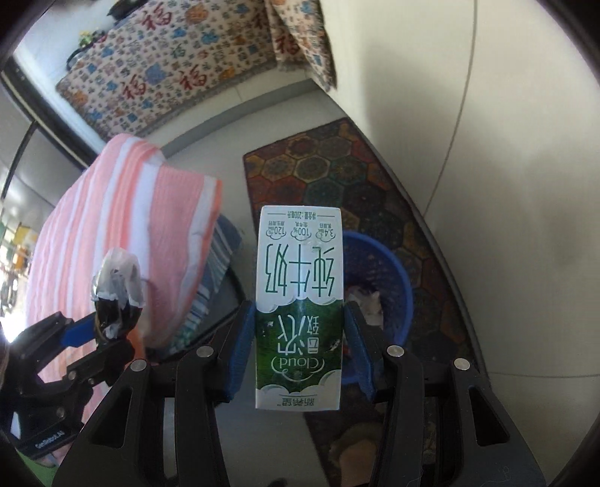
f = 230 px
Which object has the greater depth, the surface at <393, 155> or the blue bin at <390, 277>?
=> surface at <393, 155>
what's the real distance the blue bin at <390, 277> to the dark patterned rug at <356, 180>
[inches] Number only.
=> 17.1
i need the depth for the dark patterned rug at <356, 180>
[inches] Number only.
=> 28.0
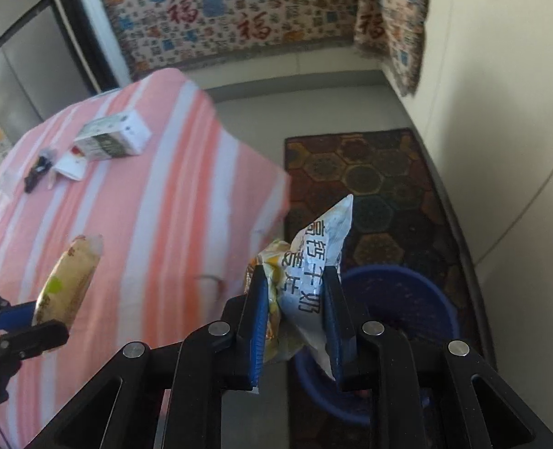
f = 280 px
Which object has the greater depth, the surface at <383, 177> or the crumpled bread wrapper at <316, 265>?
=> surface at <383, 177>
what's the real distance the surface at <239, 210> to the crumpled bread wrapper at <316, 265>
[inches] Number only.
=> 8.3
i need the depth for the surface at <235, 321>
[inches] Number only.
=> 3.2
